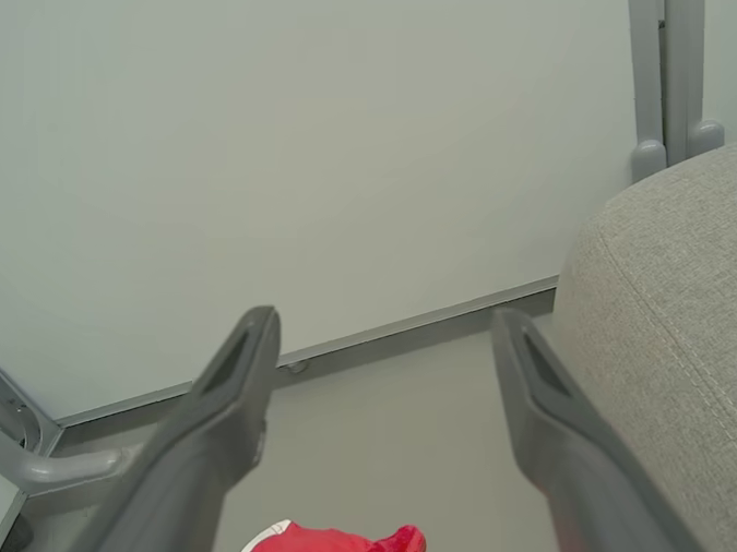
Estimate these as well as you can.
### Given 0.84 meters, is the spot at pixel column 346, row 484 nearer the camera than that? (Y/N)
Y.

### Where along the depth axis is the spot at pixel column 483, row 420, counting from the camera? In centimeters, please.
About 67.7 centimeters from the camera.

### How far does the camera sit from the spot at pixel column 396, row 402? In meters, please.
Roughly 0.753 meters.

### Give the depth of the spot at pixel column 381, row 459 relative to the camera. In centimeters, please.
Maybe 68.3 centimeters.

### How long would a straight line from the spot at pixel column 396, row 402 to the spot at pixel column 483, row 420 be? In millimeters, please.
~130 millimeters

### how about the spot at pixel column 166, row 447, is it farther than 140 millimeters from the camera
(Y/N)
N.

